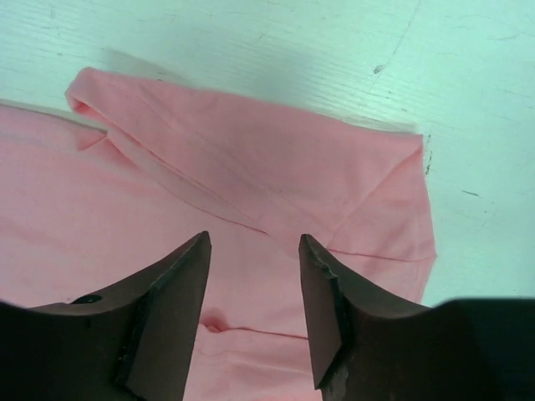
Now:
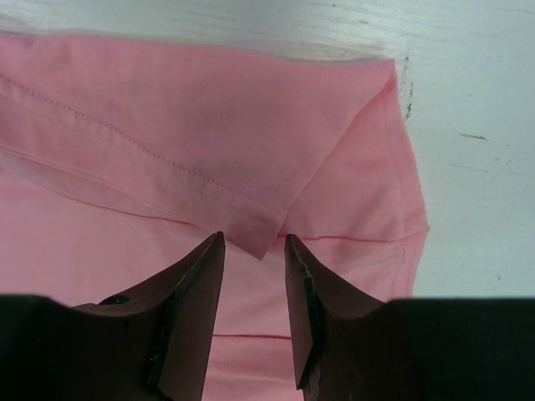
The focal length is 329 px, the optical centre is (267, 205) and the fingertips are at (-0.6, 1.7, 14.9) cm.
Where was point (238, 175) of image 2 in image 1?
[306, 198]
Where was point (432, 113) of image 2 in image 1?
[443, 173]
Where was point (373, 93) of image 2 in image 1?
[406, 155]
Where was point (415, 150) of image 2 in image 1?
[430, 198]
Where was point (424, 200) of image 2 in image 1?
[433, 234]
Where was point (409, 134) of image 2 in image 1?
[426, 185]
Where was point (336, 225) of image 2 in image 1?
[369, 245]
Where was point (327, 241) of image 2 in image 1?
[361, 257]
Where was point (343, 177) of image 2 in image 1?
[379, 209]
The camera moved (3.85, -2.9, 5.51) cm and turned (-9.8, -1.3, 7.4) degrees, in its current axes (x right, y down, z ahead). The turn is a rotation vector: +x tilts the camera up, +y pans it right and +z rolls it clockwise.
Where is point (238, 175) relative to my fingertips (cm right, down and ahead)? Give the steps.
In image 1: (306, 198)
Lens distortion: small
Without the rotation = (306, 198) rotated by (9.8, 1.3, -7.4) degrees = (309, 135)
Disparity in x = 309 − 238 = 71 px
Pixels from centre = 309 − 267 = 42 px
Depth = (focal length × move right − pixels from centre × move ahead) ÷ disparity = (329 × 3.85 − 42 × 5.51) ÷ 71 = (1266.65 − 231.42) ÷ 71 = 1035.23 ÷ 71 = 14.6 cm
Right of the camera = (x − centre x) × depth ÷ focal length = (238 − 267) × 14.6 ÷ 329 = -1.3 cm
Down from the camera = (y − centre y) × depth ÷ focal length = (175 − 205) × 14.6 ÷ 329 = -1.3 cm
From the fingertips = (right, down, depth) − fingertips = (-1.3, -1.3, 14.6) − (-0.6, 1.7, 14.9) = (-0.7, -3.0, -0.3) cm
Between the fingers? no
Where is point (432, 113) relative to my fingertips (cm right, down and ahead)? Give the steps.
In image 1: (443, 173)
Lens distortion: small
Without the rotation = (443, 173) rotated by (9.8, 1.3, -7.4) degrees = (450, 90)
Disparity in y = 90 − 113 = -23 px
Pixels from centre = 90 − 205 = -115 px
Depth = (focal length × move down − pixels from centre × move ahead) ÷ disparity = (329 × (-2.9) − (-115) × 5.51) ÷ (-23) = (-954.1 − (-633.65)) ÷ (-23) = -320.45 ÷ (-23) = 13.9 cm
Right of the camera ≈ 7.1 cm
Down from the camera ≈ -4.0 cm
From the fingertips = (right, down, depth) − fingertips = (7.1, -4.0, 13.9) − (-0.6, 1.7, 14.9) = (7.7, -5.7, -1.0) cm
Between the fingers? no
